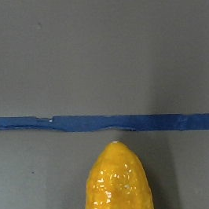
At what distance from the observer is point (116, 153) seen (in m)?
0.198

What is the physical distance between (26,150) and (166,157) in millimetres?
85

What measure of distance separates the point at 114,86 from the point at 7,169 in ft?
0.274

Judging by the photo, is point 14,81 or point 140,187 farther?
point 14,81

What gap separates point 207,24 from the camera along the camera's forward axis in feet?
0.703

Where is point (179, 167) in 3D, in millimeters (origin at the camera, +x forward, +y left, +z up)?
(220, -46, -39)

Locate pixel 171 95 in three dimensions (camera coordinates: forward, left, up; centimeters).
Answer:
(21.8, -4.0, 0.5)

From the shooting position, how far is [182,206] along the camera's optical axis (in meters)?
0.221

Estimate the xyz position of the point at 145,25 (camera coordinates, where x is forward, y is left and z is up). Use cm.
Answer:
(21.5, -2.4, 4.6)

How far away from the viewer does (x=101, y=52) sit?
0.217 m

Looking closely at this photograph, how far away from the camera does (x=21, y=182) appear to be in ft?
0.731

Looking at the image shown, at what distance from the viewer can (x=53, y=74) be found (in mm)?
219

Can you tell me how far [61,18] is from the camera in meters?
0.216

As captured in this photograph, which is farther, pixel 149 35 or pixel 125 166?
pixel 149 35

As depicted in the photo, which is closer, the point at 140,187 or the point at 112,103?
the point at 140,187

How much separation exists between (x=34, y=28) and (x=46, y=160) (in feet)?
0.259

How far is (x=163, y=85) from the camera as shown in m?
0.217

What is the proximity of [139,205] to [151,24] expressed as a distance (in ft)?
0.341

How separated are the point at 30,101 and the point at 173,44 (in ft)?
0.299

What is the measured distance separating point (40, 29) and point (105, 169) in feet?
0.295

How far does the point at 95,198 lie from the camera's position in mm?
194
